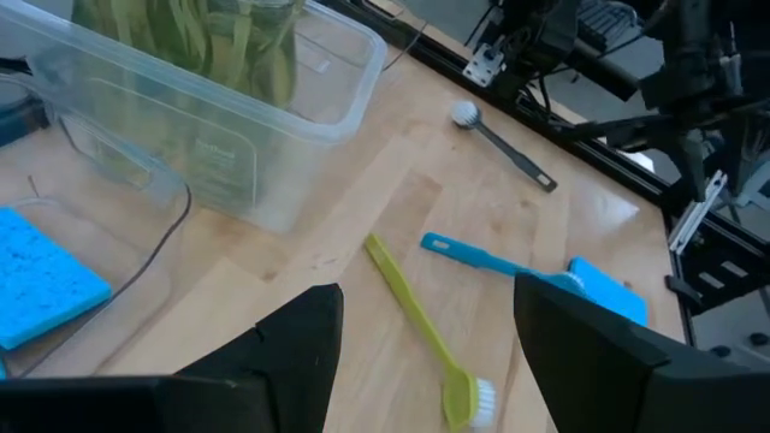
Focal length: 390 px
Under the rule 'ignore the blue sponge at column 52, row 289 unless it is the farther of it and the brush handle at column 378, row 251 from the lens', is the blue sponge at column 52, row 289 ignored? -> yes
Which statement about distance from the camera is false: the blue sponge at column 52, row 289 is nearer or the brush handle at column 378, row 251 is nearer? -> the brush handle is nearer
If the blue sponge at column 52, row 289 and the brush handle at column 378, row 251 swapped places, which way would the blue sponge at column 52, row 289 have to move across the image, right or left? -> right
